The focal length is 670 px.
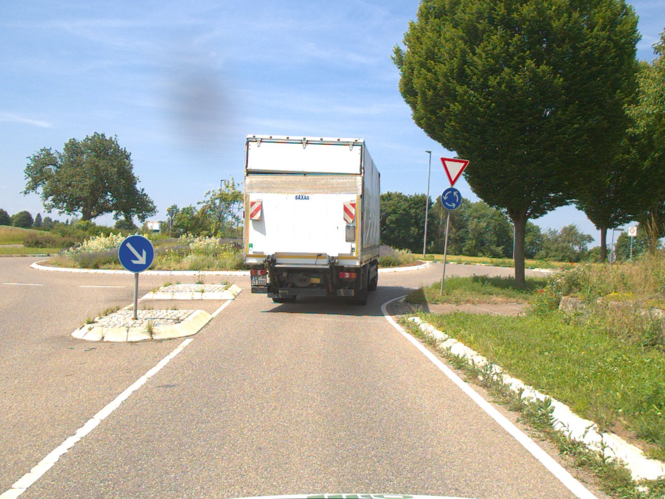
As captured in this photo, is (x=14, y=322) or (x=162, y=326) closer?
(x=162, y=326)

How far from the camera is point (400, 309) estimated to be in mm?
15660

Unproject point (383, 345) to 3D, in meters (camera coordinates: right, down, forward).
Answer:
(0.76, 1.37, 10.07)

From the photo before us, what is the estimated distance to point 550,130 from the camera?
58.9 feet

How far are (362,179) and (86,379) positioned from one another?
7752mm

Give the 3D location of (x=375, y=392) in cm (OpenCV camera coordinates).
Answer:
(44, 139, 684)

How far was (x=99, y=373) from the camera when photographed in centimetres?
779

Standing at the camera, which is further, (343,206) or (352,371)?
(343,206)

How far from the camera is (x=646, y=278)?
35.4 feet

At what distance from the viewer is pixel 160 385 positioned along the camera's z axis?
705 cm

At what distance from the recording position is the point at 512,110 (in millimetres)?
17937

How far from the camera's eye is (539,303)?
39.3 feet

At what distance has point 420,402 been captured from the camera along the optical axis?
6.47 metres

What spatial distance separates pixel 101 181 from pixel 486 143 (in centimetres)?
6452

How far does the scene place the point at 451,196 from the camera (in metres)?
18.5

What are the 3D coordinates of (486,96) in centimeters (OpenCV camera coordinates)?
(458, -434, 2004)

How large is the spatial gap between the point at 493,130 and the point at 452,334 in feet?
31.2

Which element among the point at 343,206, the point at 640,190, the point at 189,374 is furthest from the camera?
the point at 640,190

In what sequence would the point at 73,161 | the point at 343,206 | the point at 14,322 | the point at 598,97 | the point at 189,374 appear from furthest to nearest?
1. the point at 73,161
2. the point at 598,97
3. the point at 343,206
4. the point at 14,322
5. the point at 189,374

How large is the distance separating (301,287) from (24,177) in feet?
229

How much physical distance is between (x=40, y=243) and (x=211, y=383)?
5441 cm

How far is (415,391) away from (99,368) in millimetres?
3827

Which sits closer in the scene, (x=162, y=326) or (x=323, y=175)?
(x=162, y=326)
